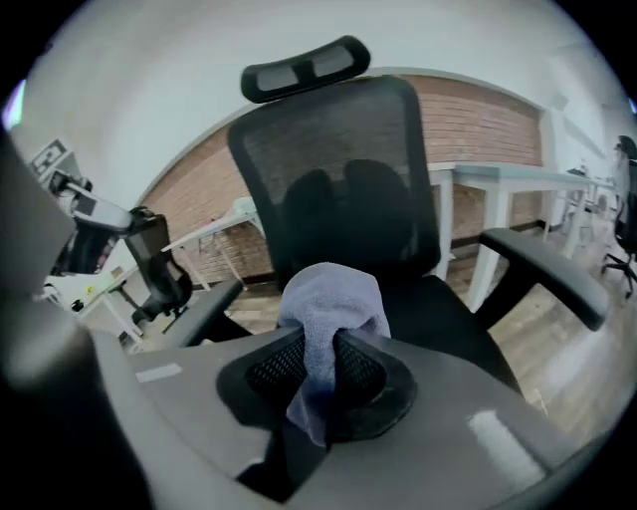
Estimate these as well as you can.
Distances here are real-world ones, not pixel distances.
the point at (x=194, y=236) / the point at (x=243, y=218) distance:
33.3 cm
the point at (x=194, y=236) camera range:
65.2 cm
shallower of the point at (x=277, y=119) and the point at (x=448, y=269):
the point at (x=277, y=119)
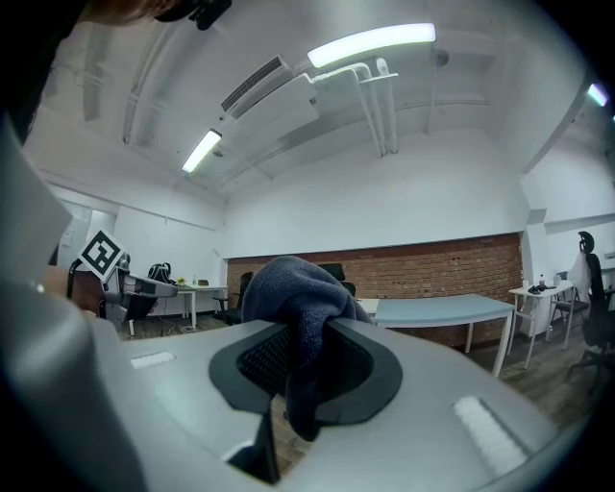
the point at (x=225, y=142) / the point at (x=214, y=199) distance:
181.4 cm
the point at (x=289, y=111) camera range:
123.2 cm
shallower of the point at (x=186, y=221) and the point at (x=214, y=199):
the point at (x=186, y=221)
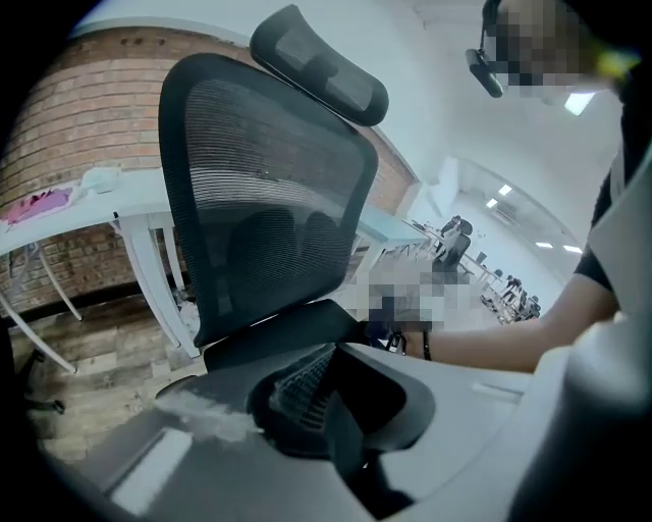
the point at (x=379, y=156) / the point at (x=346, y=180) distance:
146.7 cm
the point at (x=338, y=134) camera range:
28.6 cm
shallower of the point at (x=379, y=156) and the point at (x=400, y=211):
the point at (x=379, y=156)
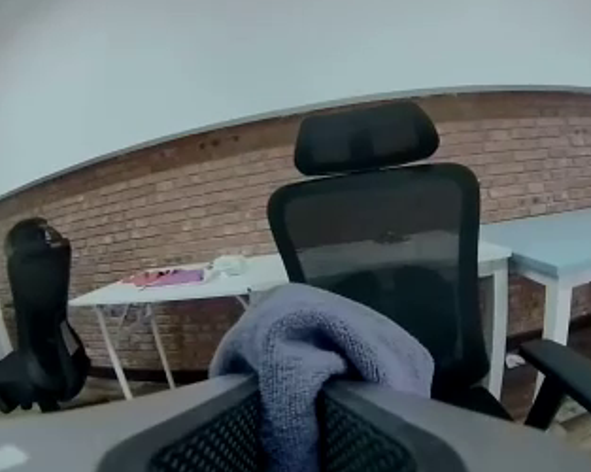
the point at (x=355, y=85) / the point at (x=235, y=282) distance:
99.6 cm
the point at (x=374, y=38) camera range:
115.7 cm
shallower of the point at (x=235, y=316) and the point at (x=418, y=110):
the point at (x=418, y=110)
